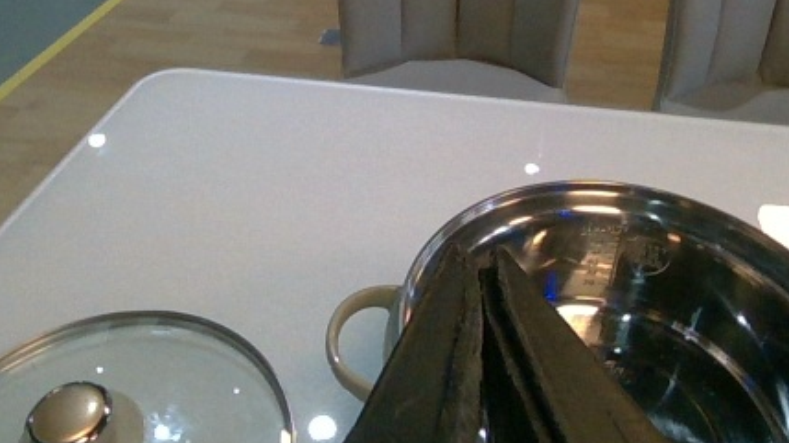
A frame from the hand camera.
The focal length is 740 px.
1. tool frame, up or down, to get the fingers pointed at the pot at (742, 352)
Down
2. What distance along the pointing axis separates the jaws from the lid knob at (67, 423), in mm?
Roughly 182 millimetres
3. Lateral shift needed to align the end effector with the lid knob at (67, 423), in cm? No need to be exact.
Left: 19 centimetres
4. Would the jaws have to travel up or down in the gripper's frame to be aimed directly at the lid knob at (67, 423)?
Down
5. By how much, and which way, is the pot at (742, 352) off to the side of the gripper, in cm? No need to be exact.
Right: 18 centimetres
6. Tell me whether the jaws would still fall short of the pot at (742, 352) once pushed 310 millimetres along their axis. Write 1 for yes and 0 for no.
0
